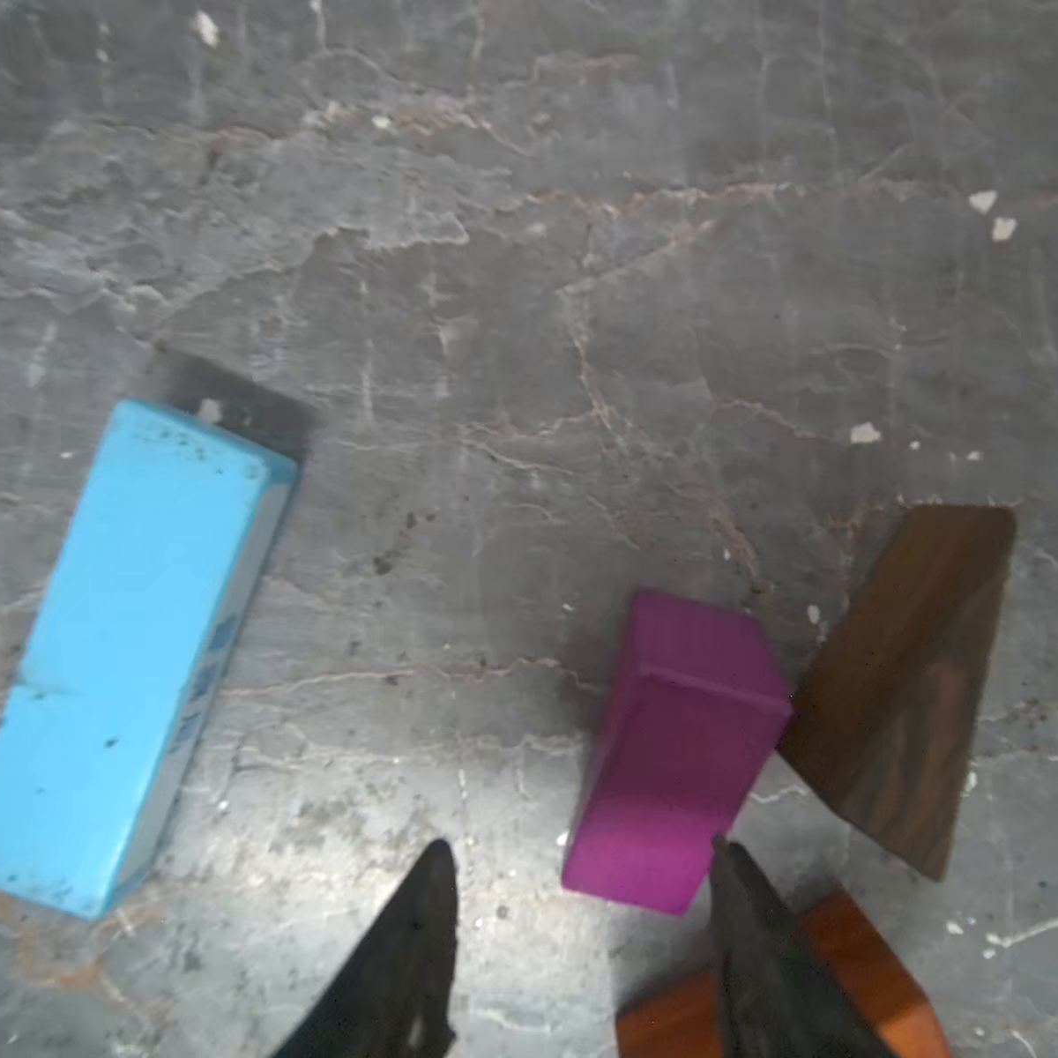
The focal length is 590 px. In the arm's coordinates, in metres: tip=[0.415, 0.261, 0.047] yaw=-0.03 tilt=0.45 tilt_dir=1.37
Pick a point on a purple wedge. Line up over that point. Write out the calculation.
Purple wedge: pixel (675, 742)
Going straight down, the gripper lands at: (591, 817)
Offset right in the image ≈ 0.014 m
Offset up in the image ≈ 0.015 m
Image right, in the arm's axes = (cos(yaw), sin(yaw)) = (cos(-0.03), sin(-0.03)) = (1.000, -0.030)
Image up, in the arm's axes = (-sin(yaw), cos(yaw)) = (0.030, 1.000)
Move = offset right × image right + offset up × image up = 0.014 × (1.000, -0.030) + 0.015 × (0.030, 1.000) = (0.014, 0.015) m
Goal = tip + move = (0.415, 0.261) + (0.014, 0.015) = (0.429, 0.276) m
Length of the move = √(0.014² + 0.015²) = 0.021 m
Lined up before the move (within 0.02 m)? 0.021 ≥ 0.02, so no
